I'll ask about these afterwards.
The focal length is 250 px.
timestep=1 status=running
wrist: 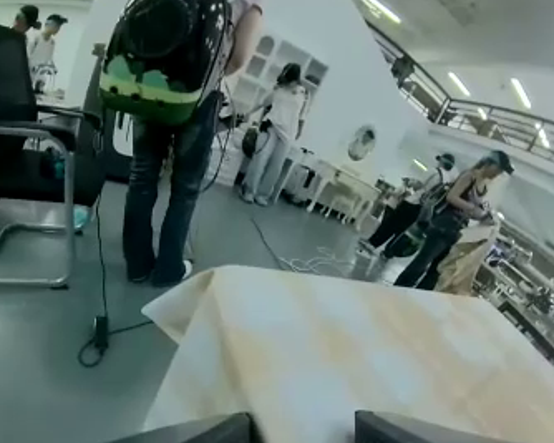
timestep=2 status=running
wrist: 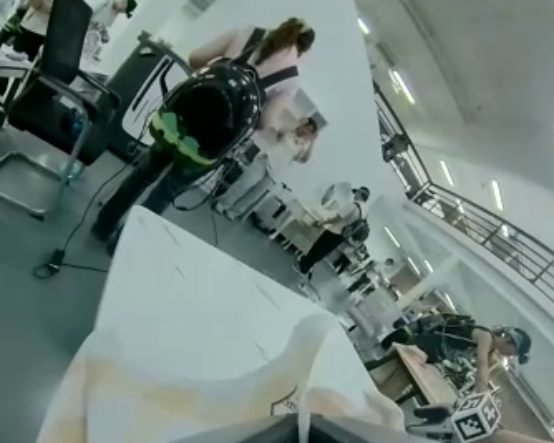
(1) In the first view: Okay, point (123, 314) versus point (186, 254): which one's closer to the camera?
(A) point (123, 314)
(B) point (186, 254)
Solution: A
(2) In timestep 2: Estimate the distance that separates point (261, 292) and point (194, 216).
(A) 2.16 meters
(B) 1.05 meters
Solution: A
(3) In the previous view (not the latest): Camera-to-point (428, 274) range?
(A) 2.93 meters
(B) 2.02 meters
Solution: B
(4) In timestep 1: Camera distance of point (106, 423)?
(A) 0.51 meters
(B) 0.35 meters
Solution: A
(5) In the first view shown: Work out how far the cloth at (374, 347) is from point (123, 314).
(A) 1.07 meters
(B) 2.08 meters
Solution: A
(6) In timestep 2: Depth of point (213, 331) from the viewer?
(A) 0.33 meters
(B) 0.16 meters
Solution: A
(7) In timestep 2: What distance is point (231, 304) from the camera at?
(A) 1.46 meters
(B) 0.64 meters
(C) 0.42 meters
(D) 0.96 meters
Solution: C
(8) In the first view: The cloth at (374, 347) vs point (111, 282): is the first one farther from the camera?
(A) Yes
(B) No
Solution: B
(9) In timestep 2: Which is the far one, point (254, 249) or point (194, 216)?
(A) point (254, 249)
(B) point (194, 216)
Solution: A
